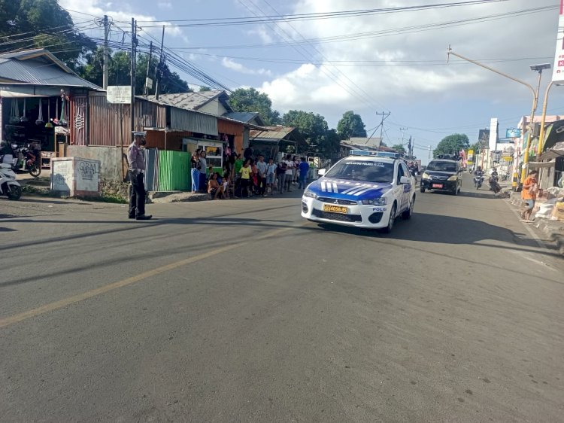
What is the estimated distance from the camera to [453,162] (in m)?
25.0

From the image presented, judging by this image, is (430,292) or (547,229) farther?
(547,229)

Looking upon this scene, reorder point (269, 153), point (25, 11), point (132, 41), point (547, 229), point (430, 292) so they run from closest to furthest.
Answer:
1. point (430, 292)
2. point (547, 229)
3. point (132, 41)
4. point (269, 153)
5. point (25, 11)

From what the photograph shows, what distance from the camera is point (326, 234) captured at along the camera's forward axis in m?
8.83

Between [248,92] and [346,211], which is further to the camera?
[248,92]

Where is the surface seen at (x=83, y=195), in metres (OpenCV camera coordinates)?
(-6.42, -0.52, 14.04)

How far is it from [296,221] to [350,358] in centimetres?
701

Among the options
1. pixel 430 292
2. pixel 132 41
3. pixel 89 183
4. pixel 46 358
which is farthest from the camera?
pixel 132 41

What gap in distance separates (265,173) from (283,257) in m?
12.4

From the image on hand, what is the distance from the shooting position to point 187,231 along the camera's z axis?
837cm

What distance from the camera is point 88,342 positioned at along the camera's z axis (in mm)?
3463

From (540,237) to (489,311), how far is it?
7.23 meters

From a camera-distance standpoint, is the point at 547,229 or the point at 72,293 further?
the point at 547,229

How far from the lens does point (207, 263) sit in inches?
238

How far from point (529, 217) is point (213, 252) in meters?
12.0

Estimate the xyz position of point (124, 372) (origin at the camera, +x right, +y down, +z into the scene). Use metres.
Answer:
(-1.11, 1.13, 3.06)

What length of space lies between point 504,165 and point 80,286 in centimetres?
7176

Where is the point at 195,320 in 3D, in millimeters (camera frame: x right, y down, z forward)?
(-800, 1009, 4039)

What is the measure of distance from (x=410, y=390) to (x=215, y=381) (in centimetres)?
138

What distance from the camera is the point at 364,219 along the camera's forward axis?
8.54 meters

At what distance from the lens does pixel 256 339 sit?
3723 mm

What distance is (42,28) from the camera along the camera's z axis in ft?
115

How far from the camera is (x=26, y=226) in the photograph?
26.8 feet
